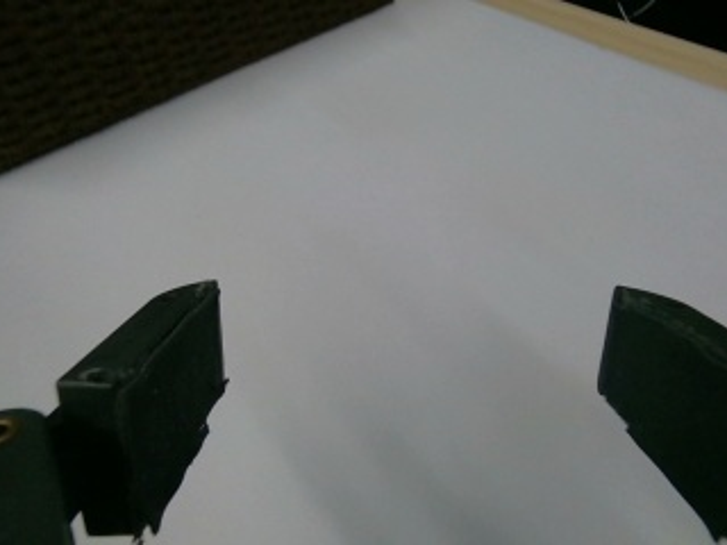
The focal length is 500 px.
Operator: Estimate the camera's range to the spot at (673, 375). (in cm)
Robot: 7.7 centimetres
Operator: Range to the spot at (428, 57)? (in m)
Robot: 0.394 metres
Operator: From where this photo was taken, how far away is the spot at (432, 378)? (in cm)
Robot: 21.7 centimetres
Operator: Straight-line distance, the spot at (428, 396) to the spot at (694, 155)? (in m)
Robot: 0.231 metres
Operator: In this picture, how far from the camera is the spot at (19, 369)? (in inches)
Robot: 9.2 inches
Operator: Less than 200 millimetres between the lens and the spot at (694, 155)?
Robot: no
